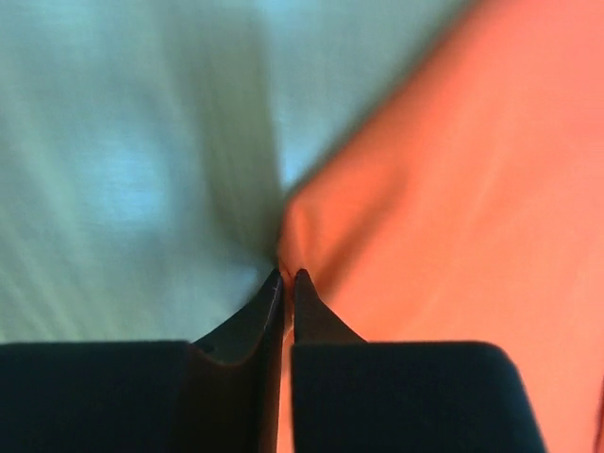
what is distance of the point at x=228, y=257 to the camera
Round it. About 15 cm
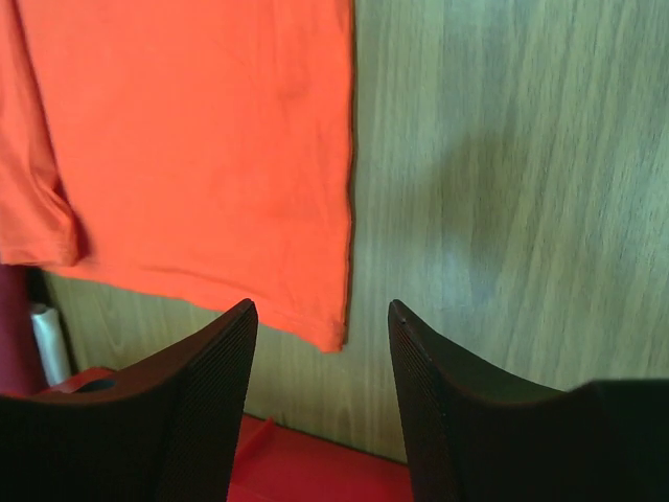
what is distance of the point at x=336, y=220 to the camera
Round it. About 21 cm
